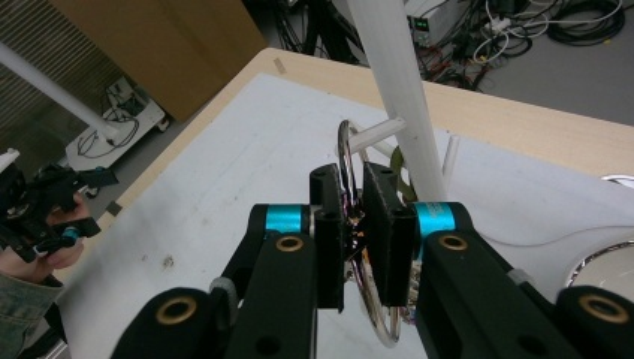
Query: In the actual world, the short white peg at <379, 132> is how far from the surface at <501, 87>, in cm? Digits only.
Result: 123.9
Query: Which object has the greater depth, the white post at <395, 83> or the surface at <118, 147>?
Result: surface at <118, 147>
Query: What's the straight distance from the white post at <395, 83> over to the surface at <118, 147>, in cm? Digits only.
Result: 211.1
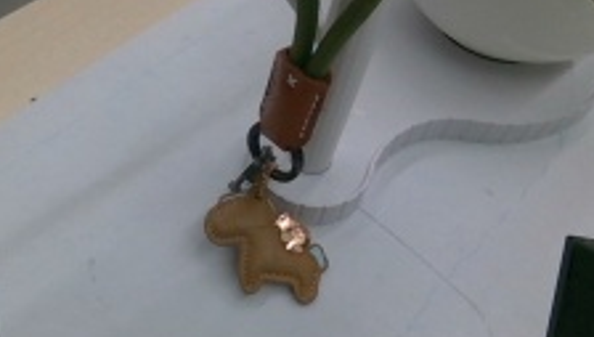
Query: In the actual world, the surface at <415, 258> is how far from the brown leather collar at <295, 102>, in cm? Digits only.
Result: 10.1
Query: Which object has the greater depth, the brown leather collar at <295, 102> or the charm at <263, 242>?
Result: charm
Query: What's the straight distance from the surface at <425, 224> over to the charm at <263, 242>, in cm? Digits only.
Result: 8.1
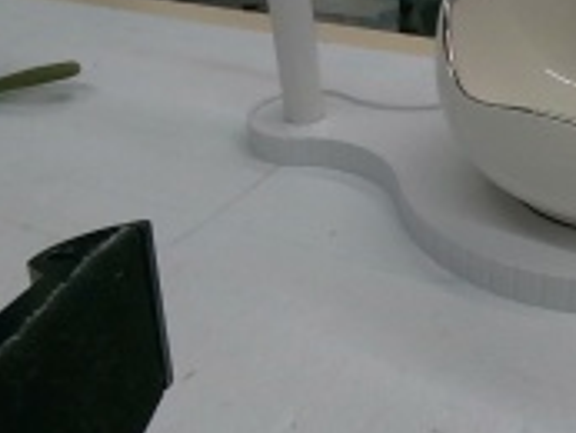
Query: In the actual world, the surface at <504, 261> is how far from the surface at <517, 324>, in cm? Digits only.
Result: 2.4
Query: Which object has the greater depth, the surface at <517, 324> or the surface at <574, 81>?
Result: surface at <574, 81>
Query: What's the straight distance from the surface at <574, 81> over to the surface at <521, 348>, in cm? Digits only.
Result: 12.9
